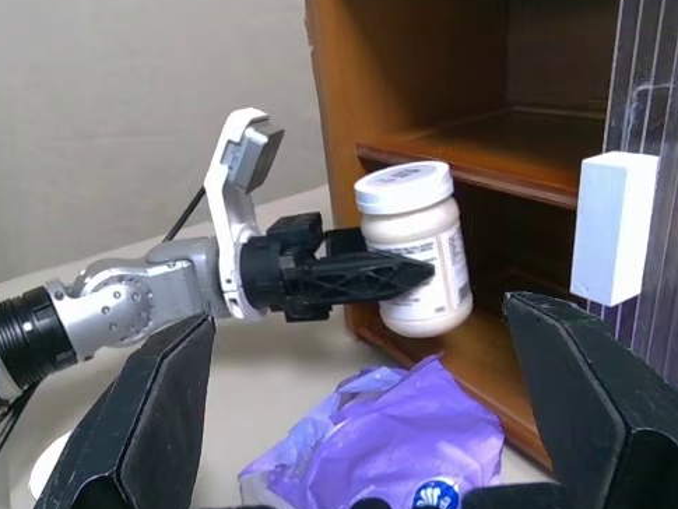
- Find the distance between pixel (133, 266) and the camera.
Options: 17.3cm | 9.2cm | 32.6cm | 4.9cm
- 32.6cm
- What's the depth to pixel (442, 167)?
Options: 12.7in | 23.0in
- 12.7in
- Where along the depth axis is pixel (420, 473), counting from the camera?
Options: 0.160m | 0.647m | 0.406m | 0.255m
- 0.255m
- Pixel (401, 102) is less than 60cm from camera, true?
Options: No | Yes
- Yes
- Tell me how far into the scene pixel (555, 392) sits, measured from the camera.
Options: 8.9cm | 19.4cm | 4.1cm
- 8.9cm
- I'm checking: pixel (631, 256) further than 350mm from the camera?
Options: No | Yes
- No
